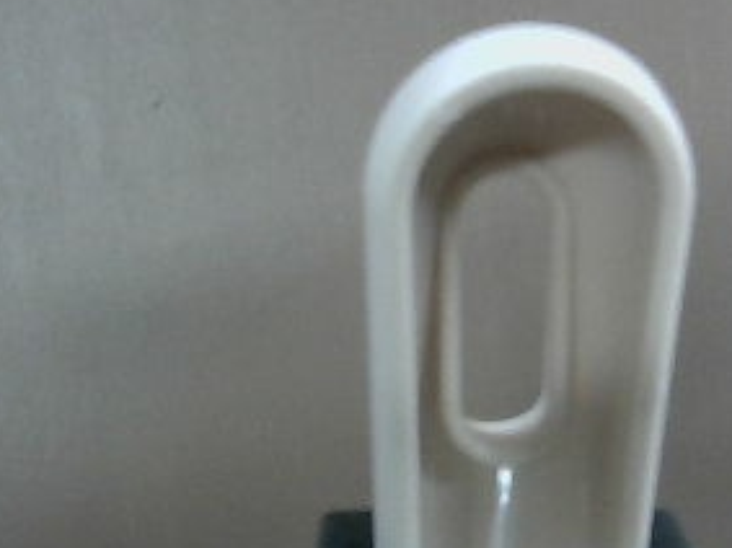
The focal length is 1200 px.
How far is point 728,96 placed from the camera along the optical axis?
9.93 inches

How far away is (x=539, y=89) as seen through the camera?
120mm

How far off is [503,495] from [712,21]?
5.68 inches

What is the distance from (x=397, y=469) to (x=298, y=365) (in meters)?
0.122

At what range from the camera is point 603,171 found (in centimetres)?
13.2

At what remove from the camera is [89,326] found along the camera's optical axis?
0.823 ft

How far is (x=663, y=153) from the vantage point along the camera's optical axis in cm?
13.0

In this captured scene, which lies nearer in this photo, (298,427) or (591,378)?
(591,378)

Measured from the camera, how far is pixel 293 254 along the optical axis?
0.251 m

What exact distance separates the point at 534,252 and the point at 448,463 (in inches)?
4.34

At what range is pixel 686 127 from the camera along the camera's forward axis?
0.827 ft

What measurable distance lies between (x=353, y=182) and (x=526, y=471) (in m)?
0.116

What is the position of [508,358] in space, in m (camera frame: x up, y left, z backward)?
(-0.018, -0.030, -0.250)

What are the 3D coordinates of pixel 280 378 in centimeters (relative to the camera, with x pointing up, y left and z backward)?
(-2.2, 1.8, -25.1)

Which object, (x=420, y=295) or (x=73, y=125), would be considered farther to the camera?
(x=73, y=125)

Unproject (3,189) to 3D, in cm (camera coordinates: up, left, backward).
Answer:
(1.7, 7.5, -25.1)

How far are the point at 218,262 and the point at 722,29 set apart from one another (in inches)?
4.61

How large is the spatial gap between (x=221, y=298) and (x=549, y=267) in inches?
2.71

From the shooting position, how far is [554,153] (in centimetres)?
13.2

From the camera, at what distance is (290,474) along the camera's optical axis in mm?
251
